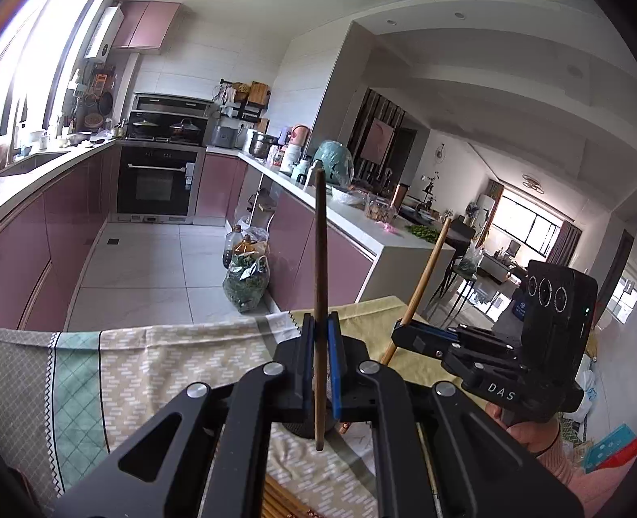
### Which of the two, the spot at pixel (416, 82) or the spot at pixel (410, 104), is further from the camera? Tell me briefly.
The spot at pixel (410, 104) lies farther out.

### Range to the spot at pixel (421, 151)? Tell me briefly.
It's roughly 4.29 m from the lens.

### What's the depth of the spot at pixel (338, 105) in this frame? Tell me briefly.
It's roughly 1.69 m from the lens.

